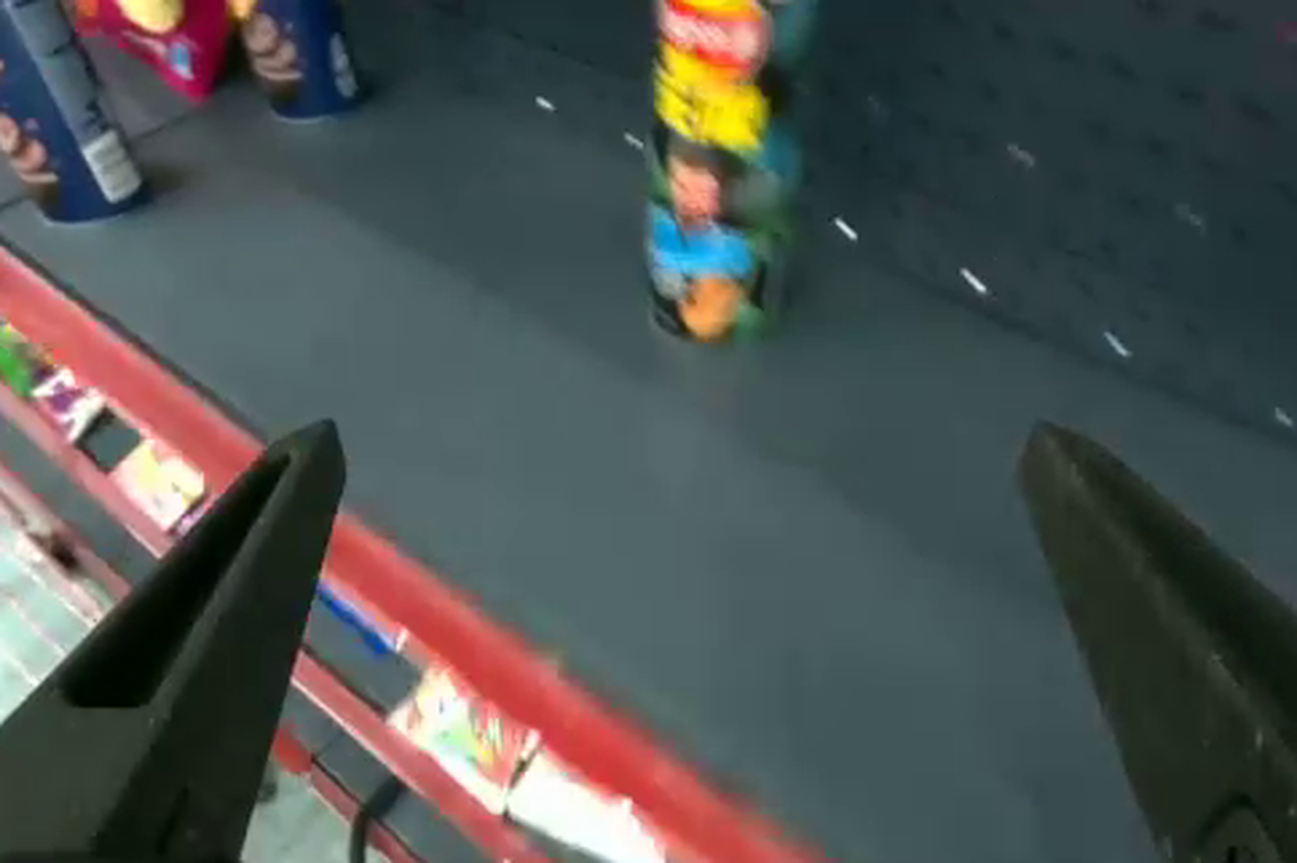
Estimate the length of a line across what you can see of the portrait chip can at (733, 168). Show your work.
Actual size ≈ 6.5 cm
Edge pixels: (650, 162), (800, 173)
Size in the image = √((800 − 650)² + (173 − 162)²) = 150 px
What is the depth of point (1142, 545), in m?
0.098
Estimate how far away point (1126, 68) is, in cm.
37.2
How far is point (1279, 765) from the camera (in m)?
0.073
